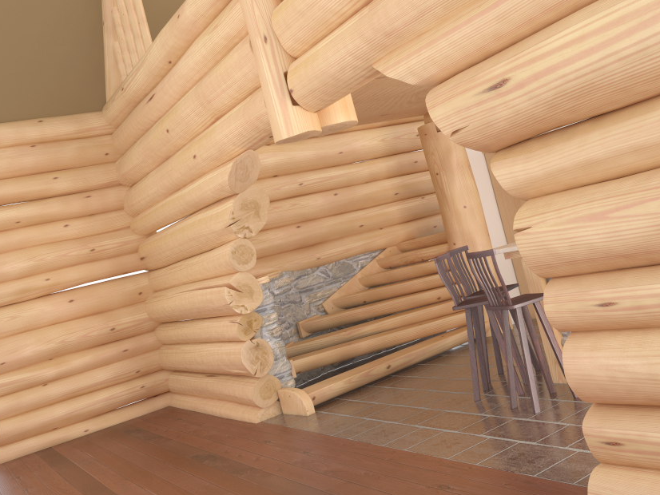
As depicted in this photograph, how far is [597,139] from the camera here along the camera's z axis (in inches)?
137

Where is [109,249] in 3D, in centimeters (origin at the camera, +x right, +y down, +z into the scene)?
(-314, 3, 1009)

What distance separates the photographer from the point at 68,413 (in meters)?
9.59

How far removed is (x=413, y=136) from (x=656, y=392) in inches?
302

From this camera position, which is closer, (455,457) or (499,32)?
(499,32)

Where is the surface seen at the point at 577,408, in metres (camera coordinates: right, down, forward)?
(1.87, 1.22, 5.36)

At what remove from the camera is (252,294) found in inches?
306

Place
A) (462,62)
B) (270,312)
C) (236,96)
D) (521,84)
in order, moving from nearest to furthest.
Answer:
(521,84)
(462,62)
(236,96)
(270,312)

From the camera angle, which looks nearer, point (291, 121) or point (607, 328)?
point (607, 328)

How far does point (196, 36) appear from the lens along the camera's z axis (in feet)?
24.0

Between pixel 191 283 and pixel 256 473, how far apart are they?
364cm

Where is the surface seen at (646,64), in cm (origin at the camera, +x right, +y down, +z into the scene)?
(137, -79, 304)

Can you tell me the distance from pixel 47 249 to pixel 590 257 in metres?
8.03

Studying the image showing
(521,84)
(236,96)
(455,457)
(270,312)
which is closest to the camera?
(521,84)

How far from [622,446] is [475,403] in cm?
262

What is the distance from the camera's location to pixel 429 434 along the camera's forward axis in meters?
5.67

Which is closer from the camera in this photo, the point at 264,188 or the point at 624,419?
the point at 624,419

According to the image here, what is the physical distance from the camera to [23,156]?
31.6 ft

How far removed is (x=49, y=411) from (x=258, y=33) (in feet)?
20.6

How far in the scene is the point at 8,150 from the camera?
9587 millimetres

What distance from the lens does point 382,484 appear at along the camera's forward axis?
15.9ft

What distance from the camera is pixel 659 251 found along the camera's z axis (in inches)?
128

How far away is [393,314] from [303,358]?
242 cm
